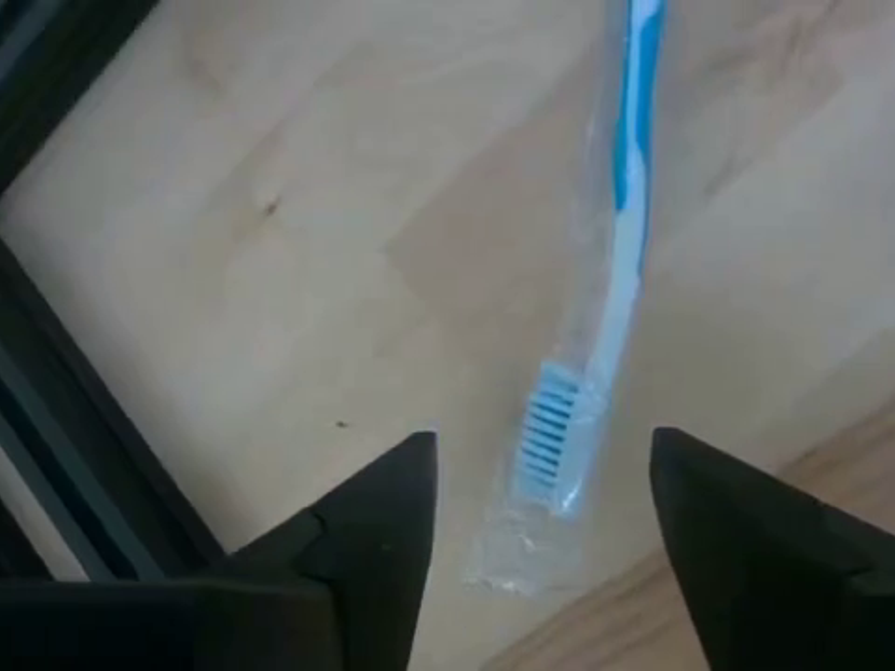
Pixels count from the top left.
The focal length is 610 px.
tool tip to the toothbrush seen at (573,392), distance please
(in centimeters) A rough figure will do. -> 3 centimeters
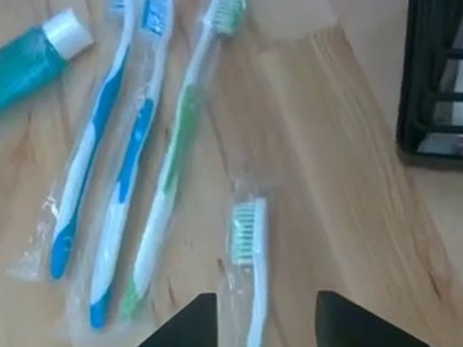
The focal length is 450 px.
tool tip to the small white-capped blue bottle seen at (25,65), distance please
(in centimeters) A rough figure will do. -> 22 centimeters
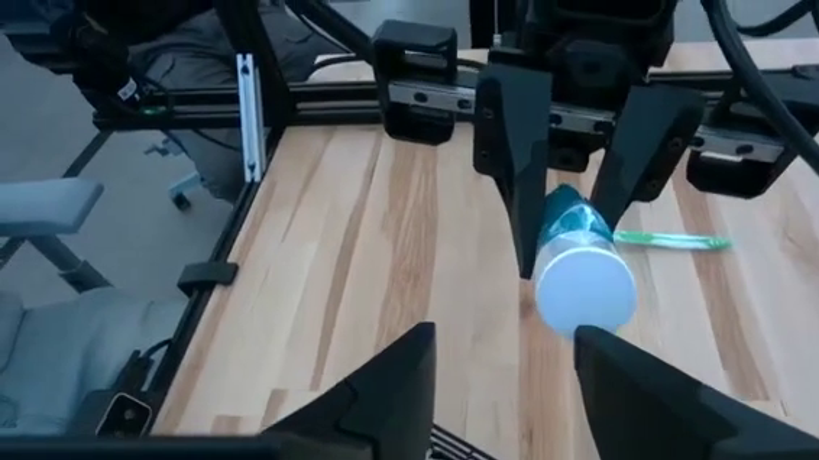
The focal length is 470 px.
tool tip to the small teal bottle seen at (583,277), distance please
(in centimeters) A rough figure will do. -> 2 centimeters
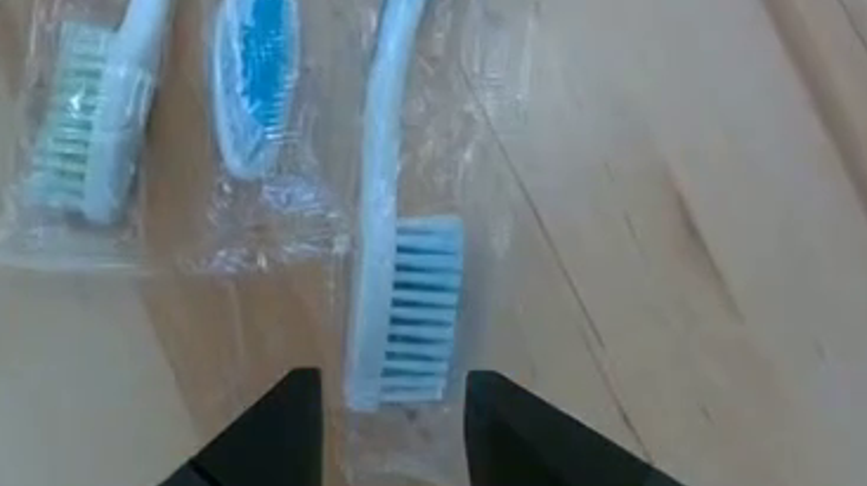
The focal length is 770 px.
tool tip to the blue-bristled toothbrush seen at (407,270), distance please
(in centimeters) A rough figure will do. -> 2 centimeters
